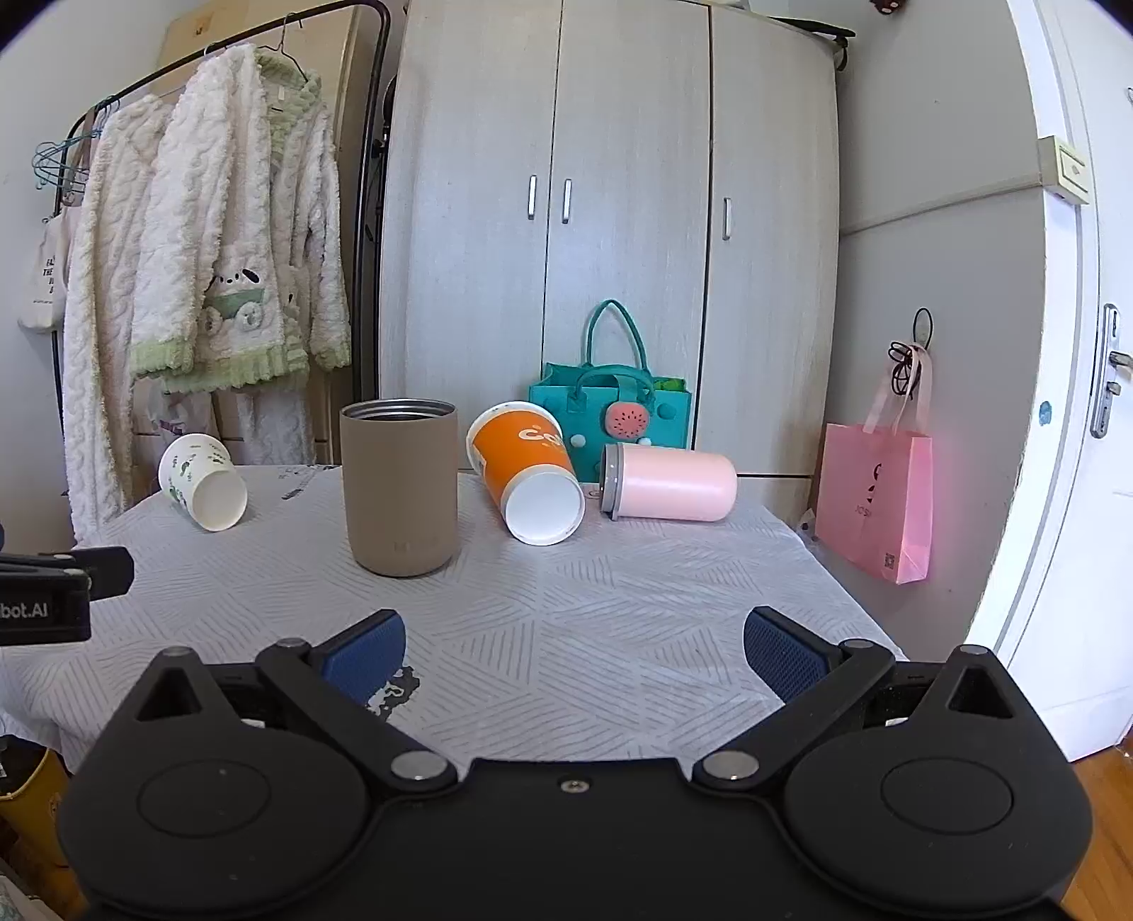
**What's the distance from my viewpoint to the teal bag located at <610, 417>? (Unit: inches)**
It's roughly 36.5 in from the lens.

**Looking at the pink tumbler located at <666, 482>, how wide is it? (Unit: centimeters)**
That'd be about 6.1 cm.

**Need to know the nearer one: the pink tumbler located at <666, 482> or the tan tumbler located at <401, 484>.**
Closer: the tan tumbler

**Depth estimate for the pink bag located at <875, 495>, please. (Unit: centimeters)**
That's 88.8 cm.

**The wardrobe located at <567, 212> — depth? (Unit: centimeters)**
Roughly 100.1 cm from the viewpoint.

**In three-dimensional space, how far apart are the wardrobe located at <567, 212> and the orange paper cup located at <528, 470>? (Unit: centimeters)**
Straight line: 85.3 cm.

